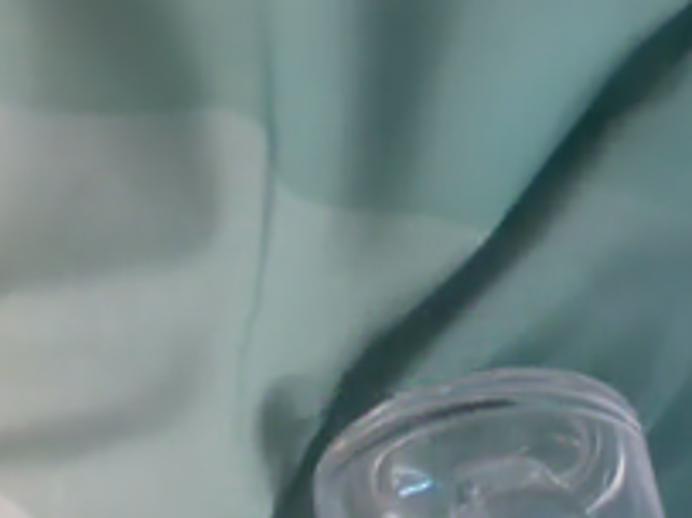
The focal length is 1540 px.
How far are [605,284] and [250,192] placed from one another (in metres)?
0.080

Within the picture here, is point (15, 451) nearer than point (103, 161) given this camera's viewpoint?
No

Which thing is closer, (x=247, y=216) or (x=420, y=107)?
(x=420, y=107)

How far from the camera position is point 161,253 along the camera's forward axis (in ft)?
1.106

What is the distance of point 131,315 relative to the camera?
13.61 inches

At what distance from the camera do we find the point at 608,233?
0.332 m

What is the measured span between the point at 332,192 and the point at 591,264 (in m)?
0.066

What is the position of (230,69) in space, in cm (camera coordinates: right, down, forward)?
(-2.3, -3.8, 31.3)

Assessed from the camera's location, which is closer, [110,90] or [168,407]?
[110,90]

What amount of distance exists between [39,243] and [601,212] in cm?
11.8

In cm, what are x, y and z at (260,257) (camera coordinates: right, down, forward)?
(-1.7, 0.0, 31.8)

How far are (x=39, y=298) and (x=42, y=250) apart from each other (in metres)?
0.012

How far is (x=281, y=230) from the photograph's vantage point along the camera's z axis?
0.310 metres

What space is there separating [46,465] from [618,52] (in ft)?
0.540

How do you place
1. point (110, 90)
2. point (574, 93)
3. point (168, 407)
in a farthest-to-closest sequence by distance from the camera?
point (168, 407) → point (110, 90) → point (574, 93)

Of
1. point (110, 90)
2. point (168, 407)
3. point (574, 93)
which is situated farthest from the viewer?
point (168, 407)

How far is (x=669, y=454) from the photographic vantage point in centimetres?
36.7

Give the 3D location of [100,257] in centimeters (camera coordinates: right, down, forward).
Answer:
(-5.1, 0.0, 33.8)

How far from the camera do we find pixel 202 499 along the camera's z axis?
1.177 feet

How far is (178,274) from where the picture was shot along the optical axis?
1.114ft

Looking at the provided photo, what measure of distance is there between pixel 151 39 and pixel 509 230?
0.084 m

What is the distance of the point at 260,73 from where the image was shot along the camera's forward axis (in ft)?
1.027

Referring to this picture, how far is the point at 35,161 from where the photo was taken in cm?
32.7
